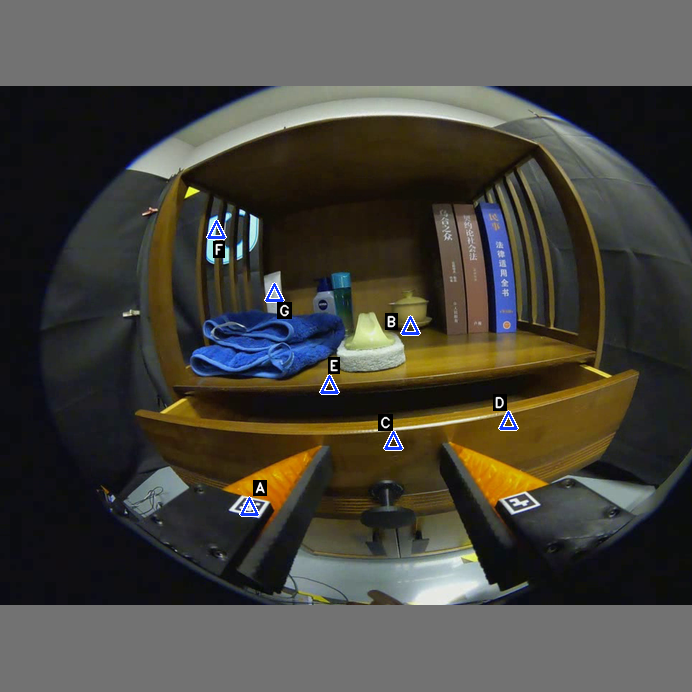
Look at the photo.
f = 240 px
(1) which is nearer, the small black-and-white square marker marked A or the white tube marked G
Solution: small black-and-white square marker
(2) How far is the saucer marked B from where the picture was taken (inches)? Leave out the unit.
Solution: 17.5
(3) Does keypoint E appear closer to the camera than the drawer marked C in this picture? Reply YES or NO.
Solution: NO
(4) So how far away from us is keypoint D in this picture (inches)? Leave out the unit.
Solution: 4.7
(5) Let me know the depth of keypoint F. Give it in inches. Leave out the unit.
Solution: 13.5
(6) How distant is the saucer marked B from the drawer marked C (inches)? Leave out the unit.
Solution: 13.6
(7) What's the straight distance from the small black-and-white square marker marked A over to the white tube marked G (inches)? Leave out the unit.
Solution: 19.0
